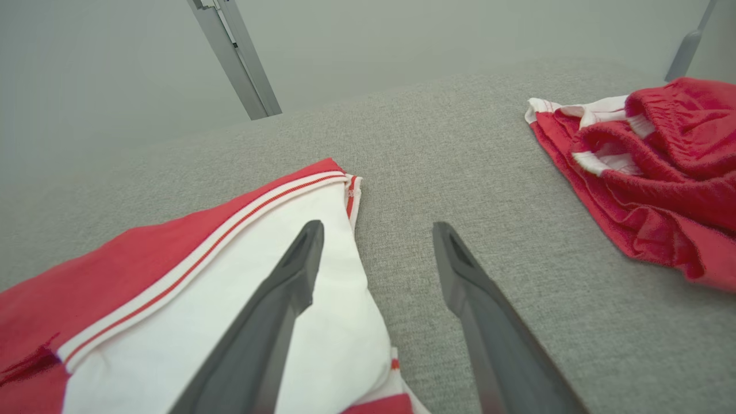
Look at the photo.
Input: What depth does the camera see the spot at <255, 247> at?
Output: 15.9 centimetres
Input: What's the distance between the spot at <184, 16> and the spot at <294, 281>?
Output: 63.4 centimetres
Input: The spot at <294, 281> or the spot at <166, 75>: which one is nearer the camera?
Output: the spot at <294, 281>
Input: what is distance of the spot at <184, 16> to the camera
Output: 49.8 centimetres
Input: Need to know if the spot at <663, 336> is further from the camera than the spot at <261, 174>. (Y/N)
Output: N
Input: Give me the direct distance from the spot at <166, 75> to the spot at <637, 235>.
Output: 73.8 centimetres
